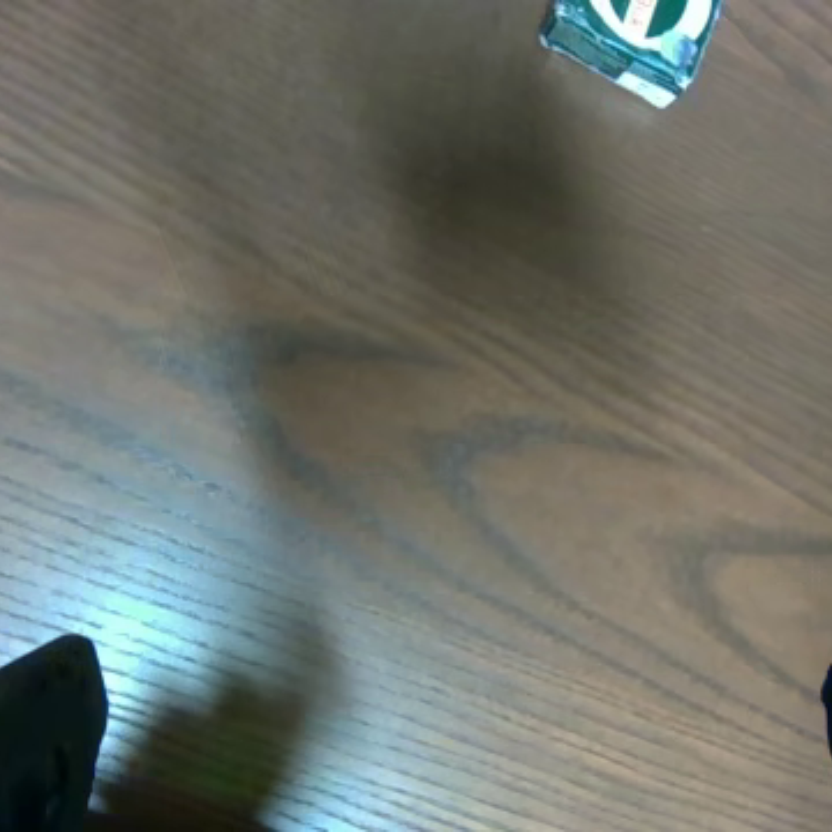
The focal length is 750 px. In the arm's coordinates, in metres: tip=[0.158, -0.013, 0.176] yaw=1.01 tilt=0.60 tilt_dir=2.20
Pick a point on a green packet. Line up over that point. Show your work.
Green packet: at (634, 38)
Going straight down, the gripper lands at: (328, 554)
Offset right in the picture: about 0.109 m
Offset up in the picture: about 0.200 m
Picture right, in the arm's axes = (cos(yaw), sin(yaw)) = (cos(1.01), sin(1.01)) = (0.532, 0.847)
Picture up, in the arm's axes = (-sin(yaw), cos(yaw)) = (-0.847, 0.532)
Move = offset right * picture right + offset up * picture up = 0.109 * (0.532, 0.847) + 0.200 * (-0.847, 0.532) = (-0.111, 0.199) m
Goal = tip + move = (0.158, -0.013) + (-0.111, 0.199) = (0.047, 0.186) m
Length of the move = sqrt((-0.111)^2 + 0.199^2) = 0.228 m
Already lined up (within 0.02 m)? 0.228 >= 0.02, so no
